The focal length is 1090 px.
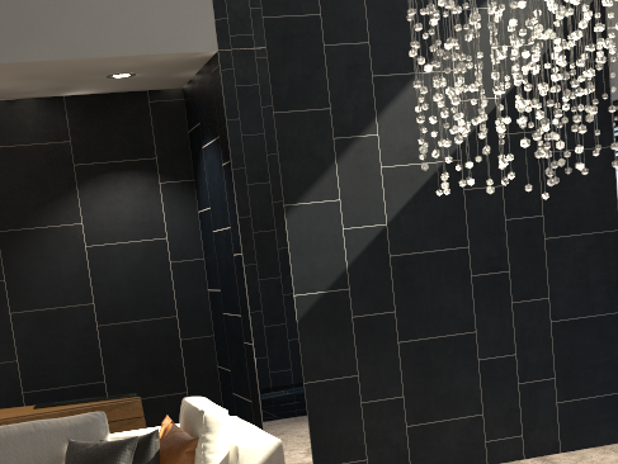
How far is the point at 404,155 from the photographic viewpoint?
7.16 m

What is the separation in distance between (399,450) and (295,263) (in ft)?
4.62

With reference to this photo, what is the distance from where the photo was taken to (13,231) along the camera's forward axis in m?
7.73

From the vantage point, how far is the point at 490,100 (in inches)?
289

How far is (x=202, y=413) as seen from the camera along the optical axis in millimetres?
5238

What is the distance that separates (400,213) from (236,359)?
1.46m

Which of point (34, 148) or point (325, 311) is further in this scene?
point (34, 148)

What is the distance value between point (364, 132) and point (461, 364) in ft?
5.32

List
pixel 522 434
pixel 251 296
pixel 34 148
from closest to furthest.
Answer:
pixel 251 296, pixel 522 434, pixel 34 148

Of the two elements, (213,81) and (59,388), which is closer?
(213,81)

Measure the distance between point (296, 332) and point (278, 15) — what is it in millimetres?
1914

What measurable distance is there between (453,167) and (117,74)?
7.29ft

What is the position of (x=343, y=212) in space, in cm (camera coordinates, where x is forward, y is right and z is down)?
(703, 22, -11)

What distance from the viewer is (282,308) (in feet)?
22.6

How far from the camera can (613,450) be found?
7.28m

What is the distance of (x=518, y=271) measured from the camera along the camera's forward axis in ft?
24.1

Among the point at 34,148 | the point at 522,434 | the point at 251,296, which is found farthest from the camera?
the point at 34,148

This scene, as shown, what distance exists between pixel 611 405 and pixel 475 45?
3.04 metres

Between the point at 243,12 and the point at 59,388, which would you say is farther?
the point at 59,388

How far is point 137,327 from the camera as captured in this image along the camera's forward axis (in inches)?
312

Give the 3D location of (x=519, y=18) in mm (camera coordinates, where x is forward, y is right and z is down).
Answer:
(7417, 1362, -1345)

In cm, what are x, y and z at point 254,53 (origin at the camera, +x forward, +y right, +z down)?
(693, -33, -105)

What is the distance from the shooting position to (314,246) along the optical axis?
6.97 m
